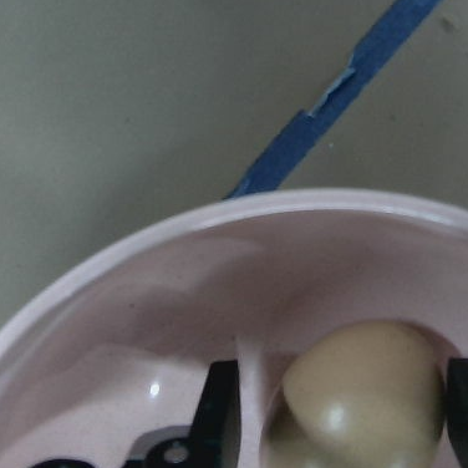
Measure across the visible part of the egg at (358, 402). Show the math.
Real size ≈ 4.0 cm
Endpoints: (283, 402), (442, 402)
Apparent size = 442 - 283 = 159 px
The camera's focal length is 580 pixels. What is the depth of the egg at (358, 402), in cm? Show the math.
Depth = focal length × real size / apparent size = 580 × 4.0 / 159 = 14.6 cm
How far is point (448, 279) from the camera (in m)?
0.168
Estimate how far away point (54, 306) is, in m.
0.164
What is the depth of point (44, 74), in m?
0.161
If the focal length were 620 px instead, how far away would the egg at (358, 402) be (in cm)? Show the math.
Depth = focal length × real size / apparent size = 620 × 4.0 / 159 = 15.6 cm
